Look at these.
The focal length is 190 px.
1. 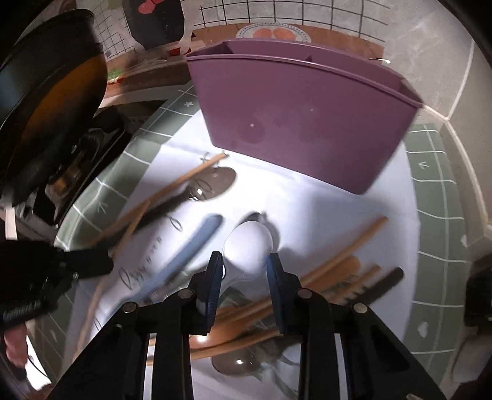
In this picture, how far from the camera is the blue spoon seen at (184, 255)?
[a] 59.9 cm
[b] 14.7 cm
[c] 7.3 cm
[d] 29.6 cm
[b]
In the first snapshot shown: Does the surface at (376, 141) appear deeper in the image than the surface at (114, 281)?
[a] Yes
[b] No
[b]
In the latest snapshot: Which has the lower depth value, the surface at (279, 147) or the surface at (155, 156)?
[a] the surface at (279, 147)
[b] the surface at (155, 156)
[a]
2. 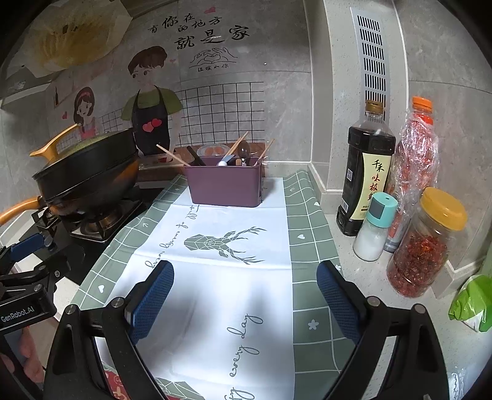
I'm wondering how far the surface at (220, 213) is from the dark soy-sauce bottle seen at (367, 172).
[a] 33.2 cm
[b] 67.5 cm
[a]
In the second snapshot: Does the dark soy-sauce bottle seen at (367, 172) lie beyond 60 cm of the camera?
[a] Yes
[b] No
[b]
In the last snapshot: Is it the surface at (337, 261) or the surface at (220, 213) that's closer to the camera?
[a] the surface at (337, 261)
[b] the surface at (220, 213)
[a]
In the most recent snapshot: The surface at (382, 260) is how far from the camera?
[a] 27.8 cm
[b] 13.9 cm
[a]
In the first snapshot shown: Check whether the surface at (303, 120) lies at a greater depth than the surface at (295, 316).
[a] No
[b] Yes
[b]
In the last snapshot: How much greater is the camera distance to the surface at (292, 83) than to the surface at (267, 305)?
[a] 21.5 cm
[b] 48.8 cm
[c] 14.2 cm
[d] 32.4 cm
[a]
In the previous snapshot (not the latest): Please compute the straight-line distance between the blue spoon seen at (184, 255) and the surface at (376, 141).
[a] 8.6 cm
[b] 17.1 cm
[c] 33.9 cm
[b]
